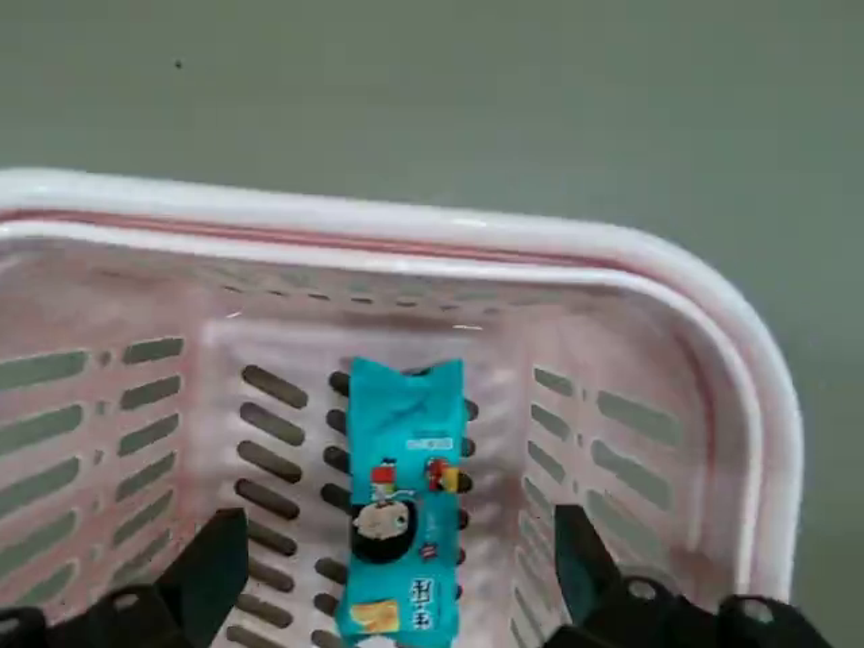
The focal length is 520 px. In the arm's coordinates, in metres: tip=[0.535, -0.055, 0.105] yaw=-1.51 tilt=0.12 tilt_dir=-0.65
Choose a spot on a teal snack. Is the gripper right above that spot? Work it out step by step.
Teal snack: at (407, 419)
Spot straight below the gripper: (402, 452)
Offset right in the image ≈ 0.002 m
Offset up in the image ≈ 0.013 m
Image right, in the arm's axes = (cos(yaw), sin(yaw)) = (cos(-1.51), sin(-1.51)) = (0.061, -0.998)
Image up, in the arm's axes = (-sin(yaw), cos(yaw)) = (0.998, 0.061)
Move = offset right × image right + offset up × image up = 0.002 × (0.061, -0.998) + 0.013 × (0.998, 0.061) = (0.013, -0.001) m
New position = tip + move = (0.535, -0.055) + (0.013, -0.001) = (0.548, -0.056) m
Distance to move = √(0.013² + (-0.001)²) = 0.013 m
Lined up (within 0.02 m)? 0.013 < 0.02, so yes
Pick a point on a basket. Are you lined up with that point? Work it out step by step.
Basket: at (181, 320)
Spot straight below the gripper: (402, 452)
Offset right in the image ≈ -0.093 m
Offset up in the image ≈ 0.056 m
Image right, in the arm's axes = (cos(yaw), sin(yaw)) = (cos(-1.51), sin(-1.51)) = (0.061, -0.998)
Image up, in the arm's axes = (-sin(yaw), cos(yaw)) = (0.998, 0.061)
Move = offset right × image right + offset up × image up = -0.093 × (0.061, -0.998) + 0.056 × (0.998, 0.061) = (0.050, 0.096) m
New position = tip + move = (0.535, -0.055) + (0.050, 0.096) = (0.585, 0.041) m
Distance to move = √(0.050² + 0.096²) = 0.108 m
Lined up (within 0.02 m)? 0.108 ≥ 0.02, so no
